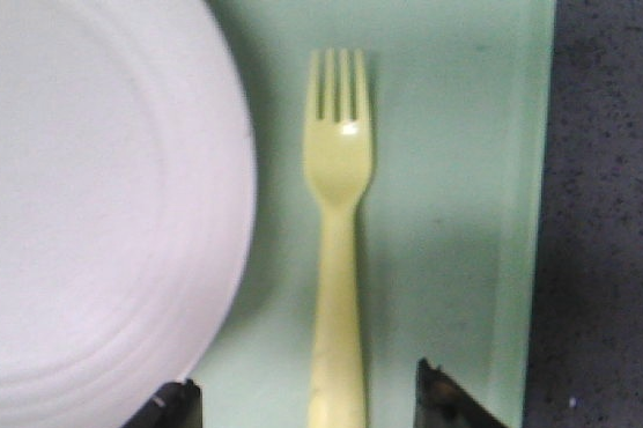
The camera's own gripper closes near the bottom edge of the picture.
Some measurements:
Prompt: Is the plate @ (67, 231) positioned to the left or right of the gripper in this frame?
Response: The answer is left.

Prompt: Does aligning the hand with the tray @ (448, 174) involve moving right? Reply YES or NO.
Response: YES

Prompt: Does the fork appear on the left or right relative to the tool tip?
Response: For the fork, it's right.

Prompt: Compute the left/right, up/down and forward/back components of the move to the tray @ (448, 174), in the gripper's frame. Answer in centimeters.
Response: It's 5.3 cm to the right, 2.8 cm up and 11.2 cm forward.

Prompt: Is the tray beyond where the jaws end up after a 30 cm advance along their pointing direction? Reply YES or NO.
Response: NO

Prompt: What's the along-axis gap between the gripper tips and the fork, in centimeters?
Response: 9.7 cm in the pointing direction.

